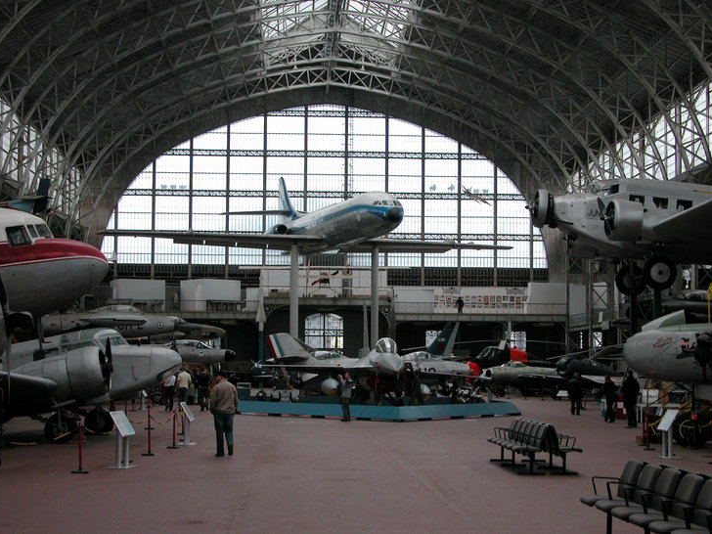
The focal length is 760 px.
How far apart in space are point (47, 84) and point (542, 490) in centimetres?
4215

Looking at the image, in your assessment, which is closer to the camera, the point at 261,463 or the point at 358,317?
the point at 261,463

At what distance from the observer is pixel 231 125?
211ft

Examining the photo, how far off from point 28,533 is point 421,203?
189ft

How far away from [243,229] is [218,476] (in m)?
52.2

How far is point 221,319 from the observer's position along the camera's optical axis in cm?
5936

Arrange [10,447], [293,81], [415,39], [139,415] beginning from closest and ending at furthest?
[10,447] < [139,415] < [415,39] < [293,81]

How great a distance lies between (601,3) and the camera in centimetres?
3822

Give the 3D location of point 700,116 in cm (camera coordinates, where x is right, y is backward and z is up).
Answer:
(1927, -4257, 839)

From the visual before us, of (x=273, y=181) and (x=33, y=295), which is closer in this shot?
(x=33, y=295)

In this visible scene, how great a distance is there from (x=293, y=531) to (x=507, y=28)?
41230mm

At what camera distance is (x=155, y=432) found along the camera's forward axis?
20996 mm

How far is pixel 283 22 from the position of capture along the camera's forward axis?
175 feet

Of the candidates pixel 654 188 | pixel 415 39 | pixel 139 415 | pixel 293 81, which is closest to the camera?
pixel 654 188

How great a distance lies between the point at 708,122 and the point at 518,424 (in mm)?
33170

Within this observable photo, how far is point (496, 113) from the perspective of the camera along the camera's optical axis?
198ft

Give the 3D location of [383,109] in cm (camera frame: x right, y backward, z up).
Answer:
(238, -6523, 1348)

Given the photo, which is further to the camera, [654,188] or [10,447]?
[654,188]

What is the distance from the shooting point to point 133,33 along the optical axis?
4344 cm

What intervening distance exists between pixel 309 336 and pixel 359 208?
32689 mm

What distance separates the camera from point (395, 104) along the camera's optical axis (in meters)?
65.2

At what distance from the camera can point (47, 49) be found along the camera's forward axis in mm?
40533

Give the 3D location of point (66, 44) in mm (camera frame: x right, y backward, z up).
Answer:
(-14248, -37798, 10970)
